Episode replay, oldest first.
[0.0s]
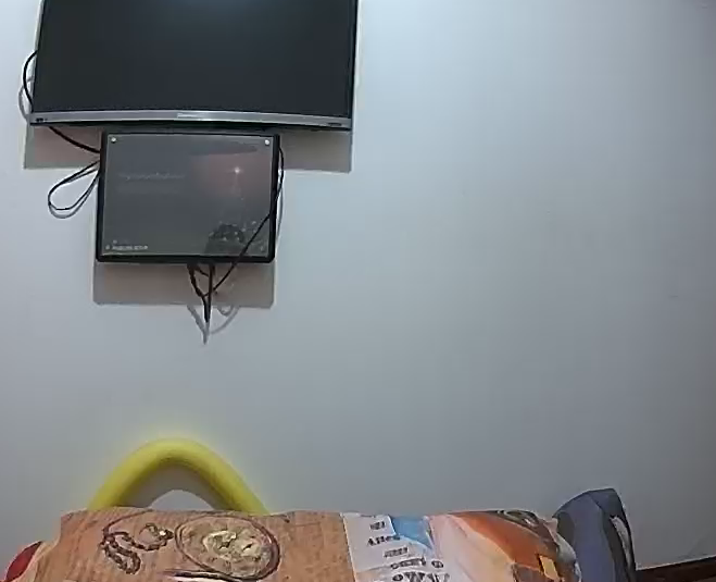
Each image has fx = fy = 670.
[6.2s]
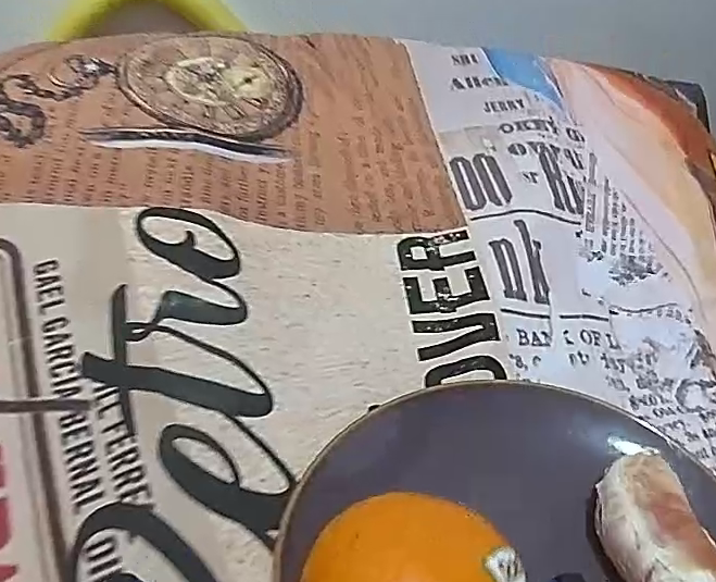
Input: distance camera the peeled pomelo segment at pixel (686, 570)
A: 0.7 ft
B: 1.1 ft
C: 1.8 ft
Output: A
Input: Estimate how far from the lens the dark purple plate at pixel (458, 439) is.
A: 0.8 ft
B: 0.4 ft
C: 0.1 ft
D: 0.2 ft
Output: A
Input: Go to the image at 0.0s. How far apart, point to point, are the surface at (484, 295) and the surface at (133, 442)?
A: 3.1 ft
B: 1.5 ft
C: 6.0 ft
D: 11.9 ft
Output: A
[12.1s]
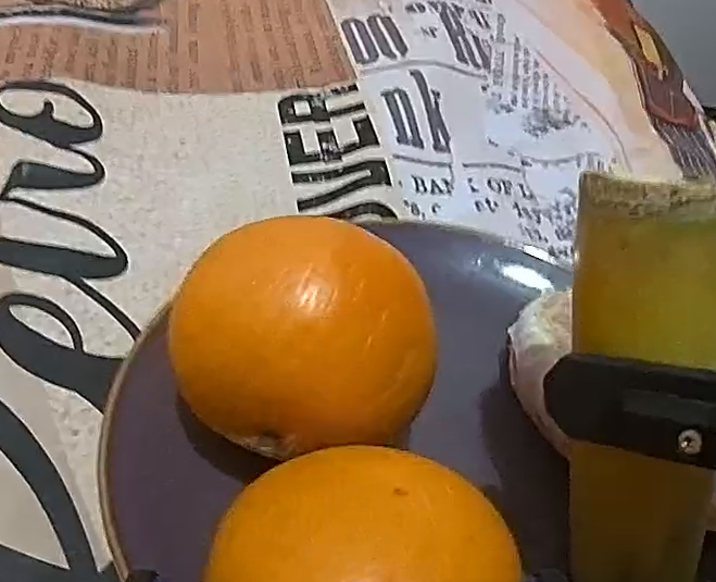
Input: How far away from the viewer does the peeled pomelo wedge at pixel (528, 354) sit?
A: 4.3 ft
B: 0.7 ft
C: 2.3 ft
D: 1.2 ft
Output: B
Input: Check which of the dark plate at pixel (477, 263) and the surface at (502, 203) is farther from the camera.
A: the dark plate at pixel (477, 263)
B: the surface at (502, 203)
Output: B
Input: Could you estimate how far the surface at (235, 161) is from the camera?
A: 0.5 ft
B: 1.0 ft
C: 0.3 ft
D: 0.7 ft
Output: B
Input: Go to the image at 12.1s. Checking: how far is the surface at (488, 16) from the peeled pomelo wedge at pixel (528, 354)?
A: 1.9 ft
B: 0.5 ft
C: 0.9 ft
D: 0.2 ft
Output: C
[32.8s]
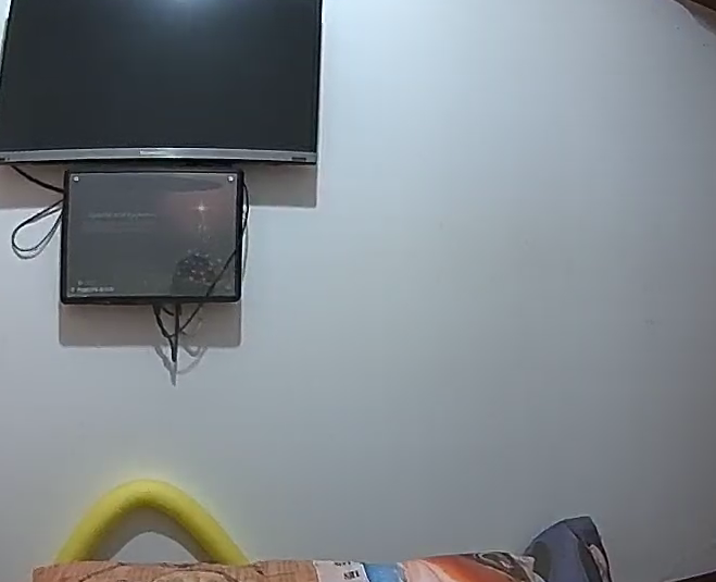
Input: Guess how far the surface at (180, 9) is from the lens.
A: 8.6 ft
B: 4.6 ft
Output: B
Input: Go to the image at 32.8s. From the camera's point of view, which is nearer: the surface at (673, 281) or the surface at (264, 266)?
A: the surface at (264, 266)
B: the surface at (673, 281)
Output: A
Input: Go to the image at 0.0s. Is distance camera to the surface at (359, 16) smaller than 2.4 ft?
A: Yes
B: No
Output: B
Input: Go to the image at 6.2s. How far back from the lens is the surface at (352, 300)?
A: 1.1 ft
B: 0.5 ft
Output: A
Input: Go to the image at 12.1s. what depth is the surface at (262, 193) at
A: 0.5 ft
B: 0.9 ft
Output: B
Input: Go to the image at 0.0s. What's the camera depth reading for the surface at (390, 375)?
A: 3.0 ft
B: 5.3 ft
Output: B
